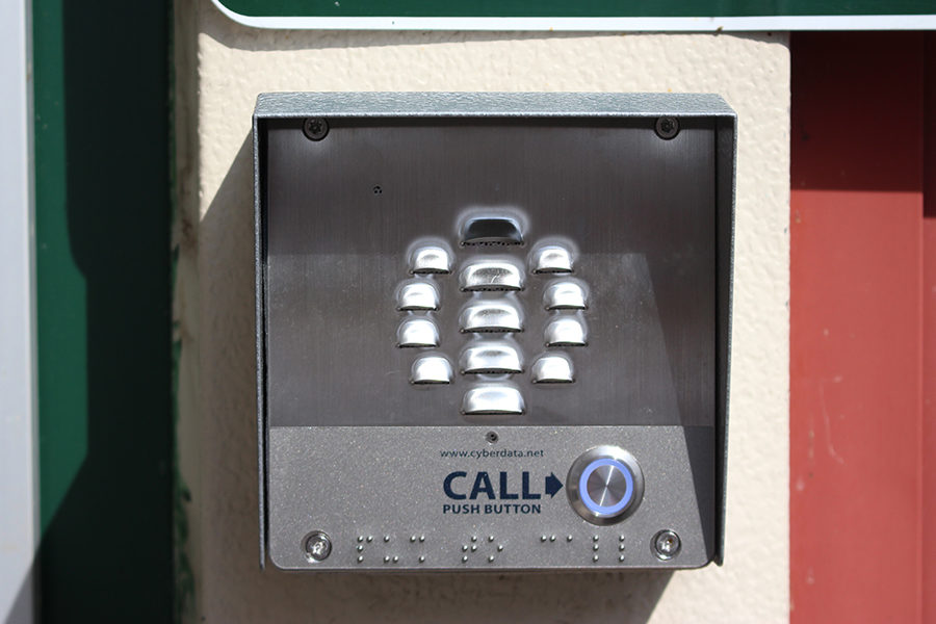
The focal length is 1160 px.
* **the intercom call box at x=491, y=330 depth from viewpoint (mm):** 330
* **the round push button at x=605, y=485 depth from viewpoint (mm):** 336
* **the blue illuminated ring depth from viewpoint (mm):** 336
